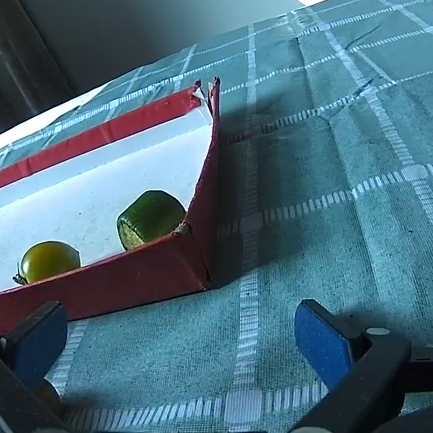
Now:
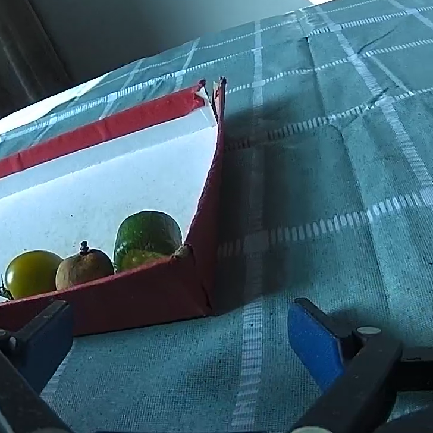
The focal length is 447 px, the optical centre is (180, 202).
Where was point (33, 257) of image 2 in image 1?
[47, 246]
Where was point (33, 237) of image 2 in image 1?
[44, 234]
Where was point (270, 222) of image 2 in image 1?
[264, 205]
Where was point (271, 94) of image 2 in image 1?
[263, 92]
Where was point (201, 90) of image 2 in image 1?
[197, 91]
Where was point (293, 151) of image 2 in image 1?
[285, 142]
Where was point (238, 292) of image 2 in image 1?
[235, 266]
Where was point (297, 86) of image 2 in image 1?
[287, 83]
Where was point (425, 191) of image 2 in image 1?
[406, 169]
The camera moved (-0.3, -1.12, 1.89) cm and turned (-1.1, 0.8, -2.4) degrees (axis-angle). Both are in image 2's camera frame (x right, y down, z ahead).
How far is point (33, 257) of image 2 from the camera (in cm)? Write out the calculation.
Same point in image 1: (47, 246)
Lens distortion: too large to triangulate
Depth by eye ≈ 22.0 cm
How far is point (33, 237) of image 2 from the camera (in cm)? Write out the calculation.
Same point in image 1: (44, 234)
Lens distortion: too large to triangulate
Depth by eye ≈ 30.4 cm
